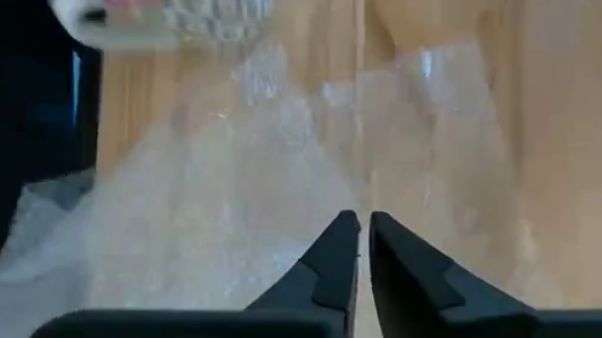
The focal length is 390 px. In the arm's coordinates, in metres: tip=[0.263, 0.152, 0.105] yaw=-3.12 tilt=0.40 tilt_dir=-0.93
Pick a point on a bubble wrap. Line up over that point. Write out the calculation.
Bubble wrap: at (268, 155)
Spot straight below the gripper: (402, 197)
Offset right in the picture ≈ -0.074 m
Offset up in the picture ≈ 0.022 m
Picture right, in the arm's axes = (cos(yaw), sin(yaw)) = (cos(-3.12), sin(-3.12)) = (-1.000, -0.022)
Picture up, in the arm's axes = (-sin(yaw), cos(yaw)) = (0.022, -1.000)
Move = offset right × picture right + offset up × picture up = -0.074 × (-1.000, -0.022) + 0.022 × (0.022, -1.000) = (0.074, -0.020) m
New position = tip + move = (0.263, 0.152) + (0.074, -0.020) = (0.337, 0.132) m
Distance to move = √(0.074² + (-0.020)²) = 0.077 m
Already lined up (within 0.02 m)? 0.077 ≥ 0.02, so no
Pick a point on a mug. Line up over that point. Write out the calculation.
Mug: at (219, 19)
Spot straight below the gripper: (402, 197)
Offset right in the picture ≈ -0.103 m
Offset up in the picture ≈ 0.098 m
Picture right, in the arm's axes = (cos(yaw), sin(yaw)) = (cos(-3.12), sin(-3.12)) = (-1.000, -0.022)
Picture up, in the arm's axes = (-sin(yaw), cos(yaw)) = (0.022, -1.000)
Move = offset right × picture right + offset up × picture up = -0.103 × (-1.000, -0.022) + 0.098 × (0.022, -1.000) = (0.105, -0.096) m
New position = tip + move = (0.263, 0.152) + (0.105, -0.096) = (0.368, 0.056) m
Distance to move = √(0.105² + (-0.096)²) = 0.142 m
Already lined up (within 0.02 m)? 0.142 ≥ 0.02, so no
